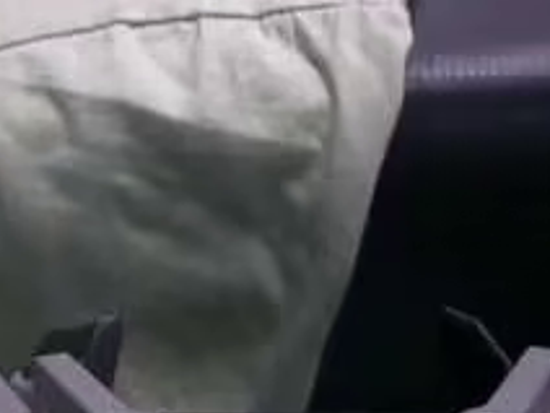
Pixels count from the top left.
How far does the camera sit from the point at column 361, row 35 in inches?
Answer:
8
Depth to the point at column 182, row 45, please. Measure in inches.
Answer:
9
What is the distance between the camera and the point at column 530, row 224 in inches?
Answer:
9
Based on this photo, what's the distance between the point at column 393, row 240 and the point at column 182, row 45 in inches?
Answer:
3
